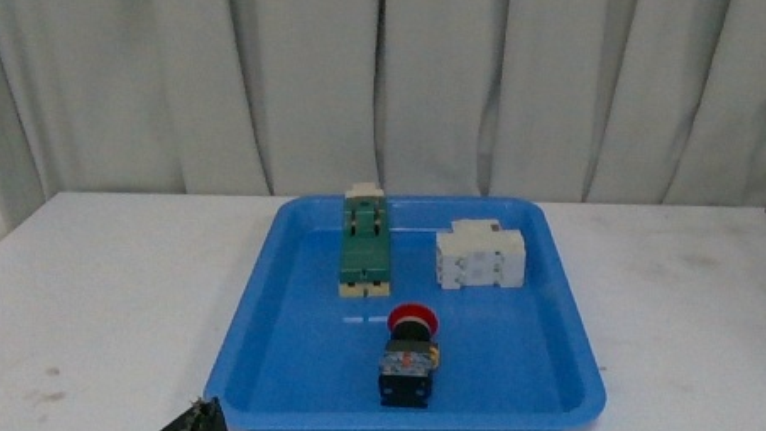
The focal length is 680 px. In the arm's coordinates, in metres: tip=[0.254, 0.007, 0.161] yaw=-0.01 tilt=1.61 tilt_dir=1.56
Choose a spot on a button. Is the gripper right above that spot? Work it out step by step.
Button: pixel (411, 354)
Spot straight below the gripper: below the picture
Offset right in the picture ≈ -0.013 m
Offset up in the picture ≈ 0.310 m
Picture right, in the arm's axes = (cos(yaw), sin(yaw)) = (cos(-0.01), sin(-0.01)) = (1.000, -0.010)
Picture up, in the arm's axes = (-sin(yaw), cos(yaw)) = (0.010, 1.000)
Move = offset right × picture right + offset up × picture up = -0.013 × (1.000, -0.010) + 0.310 × (0.010, 1.000) = (-0.010, 0.310) m
Goal = tip + move = (0.254, 0.007) + (-0.010, 0.310) = (0.244, 0.317) m
Distance to move = √((-0.010)² + 0.310²) = 0.310 m
Lined up (within 0.02 m)? 0.310 ≥ 0.02, so no
